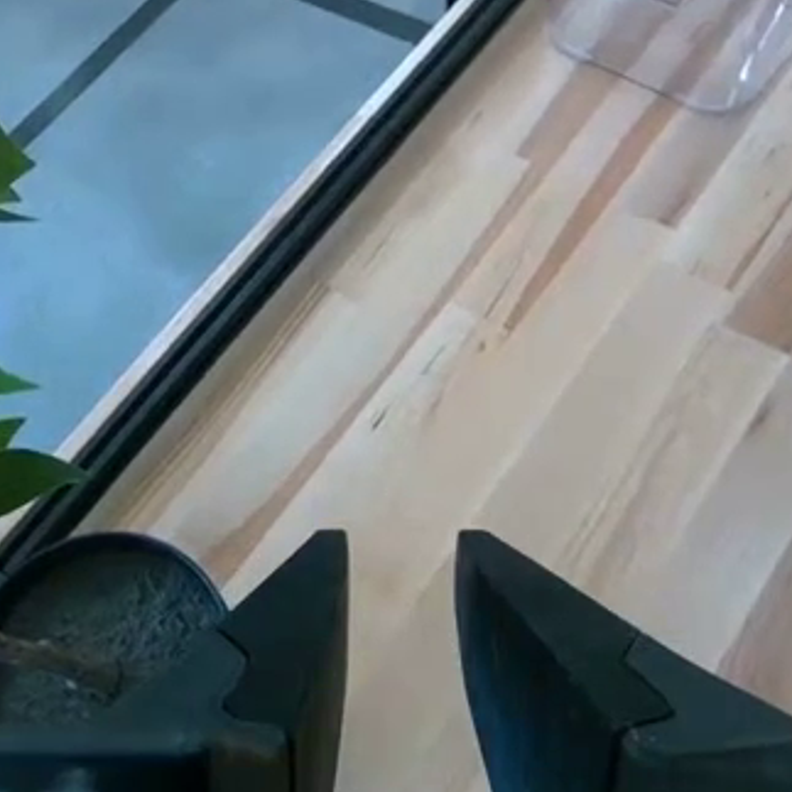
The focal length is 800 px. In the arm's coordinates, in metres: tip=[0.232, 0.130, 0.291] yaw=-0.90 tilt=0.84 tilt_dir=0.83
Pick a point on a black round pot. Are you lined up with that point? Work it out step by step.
Black round pot: at (91, 626)
Going straight down, the gripper lands at: (476, 764)
Error right in the picture ≈ -0.160 m
Error up in the picture ≈ 0.052 m
Picture right, in the arm's axes = (cos(yaw), sin(yaw)) = (cos(-0.90), sin(-0.90)) = (0.622, -0.783)
Picture up, in the arm's axes = (-sin(yaw), cos(yaw)) = (0.783, 0.622)
Move = error right * picture right + error up * picture up = -0.160 * (0.622, -0.783) + 0.052 * (0.783, 0.622) = (-0.059, 0.158) m
Target = tip + move = (0.232, 0.130) + (-0.059, 0.158) = (0.173, 0.288) m
Distance to move = sqrt((-0.059)^2 + 0.158^2) = 0.169 m
Lined up (within 0.02 m)? 0.169 >= 0.02, so no
